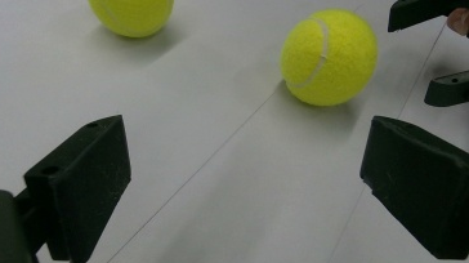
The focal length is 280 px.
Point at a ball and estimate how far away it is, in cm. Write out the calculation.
Position in the image: (329, 57)
Opposite edges: (296, 25), (361, 90)
Apparent size = √((361 − 296)² + (90 − 25)²) = 92 px
Actual size ≈ 6.3 cm
Distance = focal length × actual size ÷ apparent size = 280 × 6.3 ÷ 92 = 19.2 cm
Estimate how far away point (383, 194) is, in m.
0.087
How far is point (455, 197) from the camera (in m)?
0.064
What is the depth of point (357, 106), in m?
0.233
